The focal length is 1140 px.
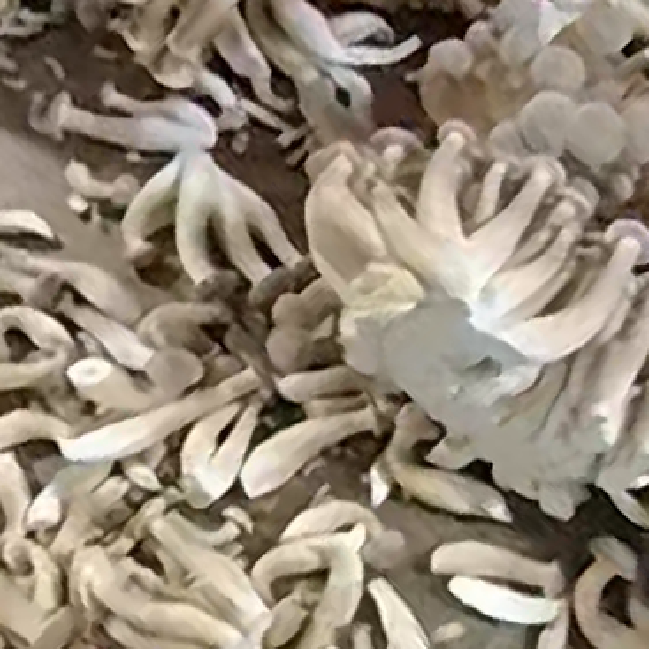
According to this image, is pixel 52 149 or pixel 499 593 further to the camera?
pixel 52 149

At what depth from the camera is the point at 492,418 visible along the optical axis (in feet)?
1.586

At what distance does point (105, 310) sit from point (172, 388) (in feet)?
0.213

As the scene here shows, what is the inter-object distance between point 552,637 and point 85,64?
0.416m

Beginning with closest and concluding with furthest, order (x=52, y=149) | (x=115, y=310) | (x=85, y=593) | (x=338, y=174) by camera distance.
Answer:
(x=338, y=174), (x=85, y=593), (x=115, y=310), (x=52, y=149)

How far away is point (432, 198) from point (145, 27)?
25.1 centimetres

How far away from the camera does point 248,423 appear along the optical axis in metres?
0.557

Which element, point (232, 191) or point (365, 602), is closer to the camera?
point (365, 602)

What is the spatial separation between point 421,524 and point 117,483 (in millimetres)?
147

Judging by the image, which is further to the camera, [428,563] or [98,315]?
[98,315]

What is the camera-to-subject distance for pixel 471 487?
53.8 centimetres

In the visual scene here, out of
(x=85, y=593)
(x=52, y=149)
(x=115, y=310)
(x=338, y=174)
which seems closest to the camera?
(x=338, y=174)

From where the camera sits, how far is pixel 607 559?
51.4cm

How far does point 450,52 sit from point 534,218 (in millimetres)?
105

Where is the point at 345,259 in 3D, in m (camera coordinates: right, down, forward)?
(0.008, -0.025, 0.449)

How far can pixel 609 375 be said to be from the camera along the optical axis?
1.466 ft

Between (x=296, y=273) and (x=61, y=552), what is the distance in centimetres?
17.9

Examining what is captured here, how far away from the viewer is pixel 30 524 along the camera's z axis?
534mm

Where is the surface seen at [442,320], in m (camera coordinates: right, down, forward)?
(0.046, -0.001, 0.440)

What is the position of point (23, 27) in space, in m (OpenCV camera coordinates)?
(-0.177, -0.174, 0.689)

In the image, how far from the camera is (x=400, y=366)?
481mm

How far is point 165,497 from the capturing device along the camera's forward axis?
546 mm

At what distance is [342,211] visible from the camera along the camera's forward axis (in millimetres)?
444
